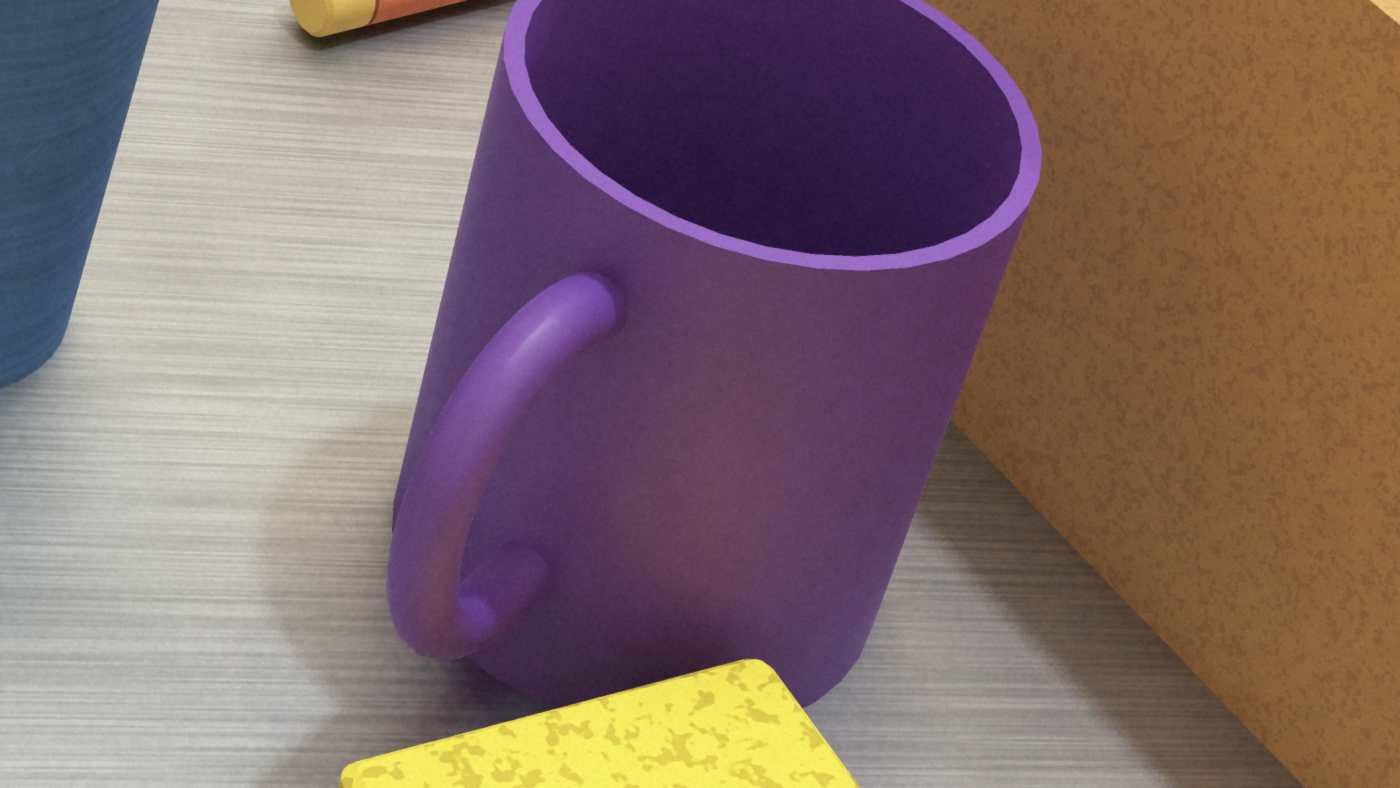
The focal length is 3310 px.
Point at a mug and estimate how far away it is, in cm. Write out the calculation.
Location: (698, 349)
Opposite edges: (444, 285), (954, 405)
Size in pixels = sqrt((954 - 444)^2 + (405 - 285)^2) = 524 px
True size ≈ 7.7 cm
Distance = focal length * true size / size in pixels = 3310 * 7.7 / 524 = 48.6 cm
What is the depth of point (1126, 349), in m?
0.536
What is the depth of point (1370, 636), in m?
0.507
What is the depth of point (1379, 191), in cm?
48.4
